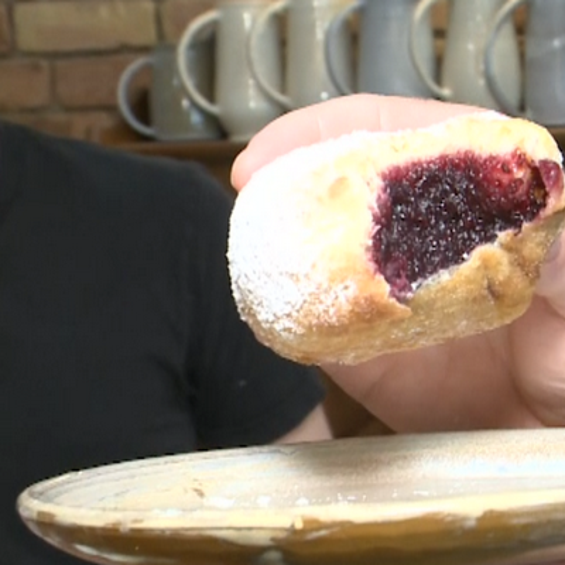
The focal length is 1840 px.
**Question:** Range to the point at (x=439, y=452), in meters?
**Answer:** 1.160m.

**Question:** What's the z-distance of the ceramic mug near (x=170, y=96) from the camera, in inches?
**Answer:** 87.0in.

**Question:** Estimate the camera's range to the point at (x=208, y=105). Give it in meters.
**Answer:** 2.156m.

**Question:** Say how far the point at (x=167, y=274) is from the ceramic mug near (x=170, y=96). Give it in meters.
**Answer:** 0.619m.

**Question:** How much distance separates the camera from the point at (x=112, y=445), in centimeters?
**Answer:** 158.1cm.

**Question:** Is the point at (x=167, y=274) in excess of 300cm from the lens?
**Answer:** No.

